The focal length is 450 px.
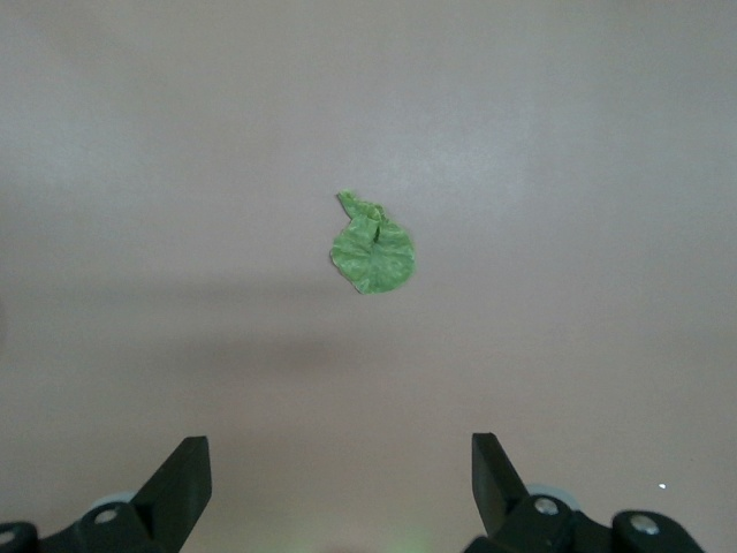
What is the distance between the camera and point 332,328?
629 millimetres

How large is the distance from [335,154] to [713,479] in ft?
2.390

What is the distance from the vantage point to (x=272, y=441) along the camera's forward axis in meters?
0.656

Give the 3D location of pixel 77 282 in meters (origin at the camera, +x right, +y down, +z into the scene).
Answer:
(-0.413, 0.006, 0.621)

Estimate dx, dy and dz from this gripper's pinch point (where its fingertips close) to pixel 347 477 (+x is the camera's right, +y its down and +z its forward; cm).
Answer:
(-2.5, 23.8, 50.0)

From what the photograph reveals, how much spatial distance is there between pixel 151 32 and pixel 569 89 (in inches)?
21.58

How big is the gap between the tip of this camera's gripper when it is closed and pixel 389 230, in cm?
46.0

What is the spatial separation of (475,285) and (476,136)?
0.654 ft

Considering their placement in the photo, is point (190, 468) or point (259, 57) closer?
point (190, 468)

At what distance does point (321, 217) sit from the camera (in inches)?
23.85

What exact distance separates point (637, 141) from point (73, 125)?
0.752 m

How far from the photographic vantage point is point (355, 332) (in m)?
0.630

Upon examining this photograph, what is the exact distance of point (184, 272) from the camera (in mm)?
619

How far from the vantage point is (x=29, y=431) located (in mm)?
655

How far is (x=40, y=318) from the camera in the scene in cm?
62.9

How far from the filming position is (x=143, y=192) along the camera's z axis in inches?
23.71

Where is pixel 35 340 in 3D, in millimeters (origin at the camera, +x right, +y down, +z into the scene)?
(-483, 89, 634)

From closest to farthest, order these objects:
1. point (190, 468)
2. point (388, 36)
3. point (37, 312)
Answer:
1. point (190, 468)
2. point (388, 36)
3. point (37, 312)

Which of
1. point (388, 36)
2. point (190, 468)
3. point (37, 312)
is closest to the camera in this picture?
point (190, 468)

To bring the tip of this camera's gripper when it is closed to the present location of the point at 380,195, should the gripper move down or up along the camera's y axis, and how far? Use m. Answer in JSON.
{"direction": "up", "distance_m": 0.171}

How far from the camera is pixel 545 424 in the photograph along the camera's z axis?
25.53 inches

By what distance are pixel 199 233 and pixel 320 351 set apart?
23.5 cm

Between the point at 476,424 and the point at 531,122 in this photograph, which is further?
the point at 476,424

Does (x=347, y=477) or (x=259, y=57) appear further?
(x=347, y=477)

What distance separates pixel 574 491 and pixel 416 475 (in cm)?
23.9

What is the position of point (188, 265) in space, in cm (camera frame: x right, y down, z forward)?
(-25.4, -1.8, 61.7)

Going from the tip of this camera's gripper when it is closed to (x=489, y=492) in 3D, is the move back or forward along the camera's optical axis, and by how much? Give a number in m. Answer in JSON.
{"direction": "back", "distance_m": 0.038}
